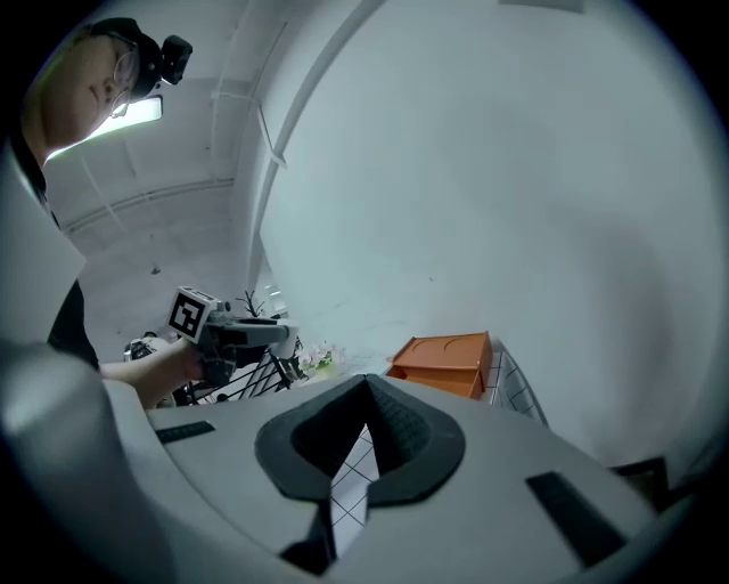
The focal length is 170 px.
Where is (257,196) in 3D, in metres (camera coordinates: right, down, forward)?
(-0.961, -0.843, 1.262)

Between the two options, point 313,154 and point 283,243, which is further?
point 283,243

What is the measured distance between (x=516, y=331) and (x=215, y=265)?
4.645 meters

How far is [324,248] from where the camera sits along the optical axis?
2.877 ft

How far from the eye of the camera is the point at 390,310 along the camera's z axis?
68.0 centimetres

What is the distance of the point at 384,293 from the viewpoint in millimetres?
674

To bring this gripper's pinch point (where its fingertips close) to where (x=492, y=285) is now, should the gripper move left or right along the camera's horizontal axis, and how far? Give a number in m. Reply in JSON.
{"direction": "right", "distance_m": 0.334}

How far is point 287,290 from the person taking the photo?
1524mm

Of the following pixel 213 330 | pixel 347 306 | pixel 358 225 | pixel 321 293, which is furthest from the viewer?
pixel 321 293

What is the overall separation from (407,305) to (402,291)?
5.3 cm

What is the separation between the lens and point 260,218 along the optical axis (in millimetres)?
1496

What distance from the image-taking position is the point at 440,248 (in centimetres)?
46.3

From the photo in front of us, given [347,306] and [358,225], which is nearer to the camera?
[358,225]

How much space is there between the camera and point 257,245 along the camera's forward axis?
1.960 metres

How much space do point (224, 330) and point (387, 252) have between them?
524 mm

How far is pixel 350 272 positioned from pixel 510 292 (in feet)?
2.026

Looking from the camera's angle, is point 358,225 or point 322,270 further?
point 322,270

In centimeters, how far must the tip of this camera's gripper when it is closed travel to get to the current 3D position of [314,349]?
66.0

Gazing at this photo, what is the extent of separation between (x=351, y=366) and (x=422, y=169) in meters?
0.826

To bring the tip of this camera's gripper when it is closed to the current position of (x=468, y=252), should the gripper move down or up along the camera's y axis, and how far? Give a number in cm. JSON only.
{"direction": "up", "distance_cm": 15.7}

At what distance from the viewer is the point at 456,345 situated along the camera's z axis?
0.429m

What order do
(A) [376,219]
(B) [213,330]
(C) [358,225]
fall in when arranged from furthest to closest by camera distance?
1. (C) [358,225]
2. (A) [376,219]
3. (B) [213,330]

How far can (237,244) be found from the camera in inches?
110.39

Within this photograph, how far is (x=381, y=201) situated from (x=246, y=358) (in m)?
0.584

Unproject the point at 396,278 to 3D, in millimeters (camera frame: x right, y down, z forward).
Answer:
(109, -47, 607)

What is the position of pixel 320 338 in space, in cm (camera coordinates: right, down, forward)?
(-35.9, 36.2, 129.7)

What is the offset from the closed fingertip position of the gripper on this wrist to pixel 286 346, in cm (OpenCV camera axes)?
(-12.6, 3.7, 15.8)
